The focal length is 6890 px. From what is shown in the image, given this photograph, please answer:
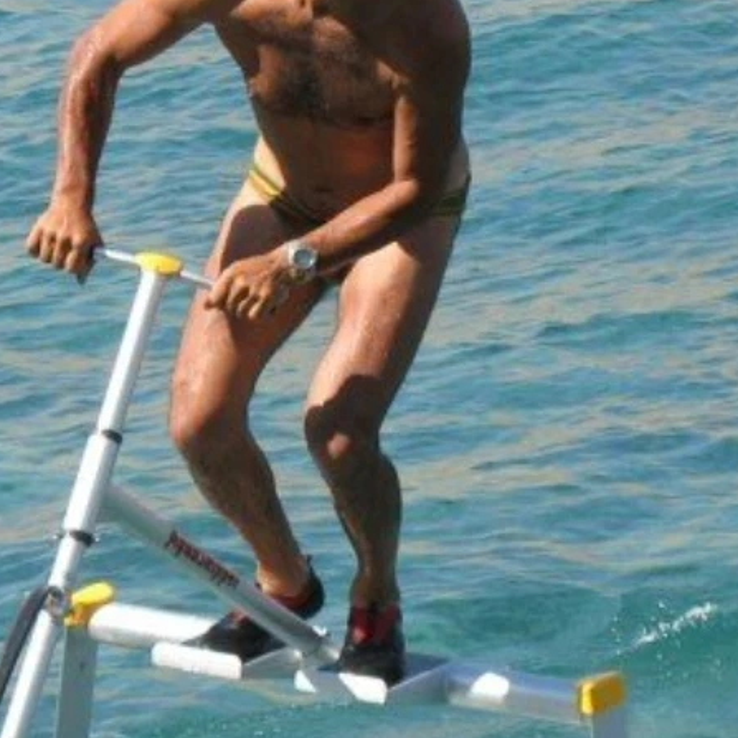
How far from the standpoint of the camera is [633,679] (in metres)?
21.9

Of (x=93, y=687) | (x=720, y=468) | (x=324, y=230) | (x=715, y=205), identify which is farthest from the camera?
(x=715, y=205)

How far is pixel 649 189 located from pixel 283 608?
14.1 m

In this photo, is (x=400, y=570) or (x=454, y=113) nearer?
(x=454, y=113)

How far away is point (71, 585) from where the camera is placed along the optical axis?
54.9 ft

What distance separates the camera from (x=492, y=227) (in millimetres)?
32075

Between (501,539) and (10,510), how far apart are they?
2129 mm

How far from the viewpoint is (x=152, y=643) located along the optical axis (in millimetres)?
19162

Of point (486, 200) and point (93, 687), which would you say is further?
point (486, 200)

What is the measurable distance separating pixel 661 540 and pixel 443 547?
82 centimetres

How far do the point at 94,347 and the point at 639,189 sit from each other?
4.08m

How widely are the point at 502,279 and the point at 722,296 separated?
1.21 m

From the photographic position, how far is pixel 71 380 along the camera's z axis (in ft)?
93.8

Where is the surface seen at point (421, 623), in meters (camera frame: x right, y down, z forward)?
(0.18, 0.84, 22.89)

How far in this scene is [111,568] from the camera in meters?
24.4

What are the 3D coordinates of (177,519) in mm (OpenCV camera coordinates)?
(-706, 554, 25382)

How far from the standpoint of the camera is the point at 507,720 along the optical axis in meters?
21.5

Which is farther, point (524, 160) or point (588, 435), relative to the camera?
point (524, 160)

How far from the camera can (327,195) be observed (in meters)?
18.0

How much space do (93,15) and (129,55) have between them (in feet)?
73.0

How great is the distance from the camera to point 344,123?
17.6 meters

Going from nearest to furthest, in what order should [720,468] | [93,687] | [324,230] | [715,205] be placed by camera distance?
[324,230]
[93,687]
[720,468]
[715,205]

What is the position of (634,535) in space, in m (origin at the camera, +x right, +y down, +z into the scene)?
(0.93, 0.59, 24.21)
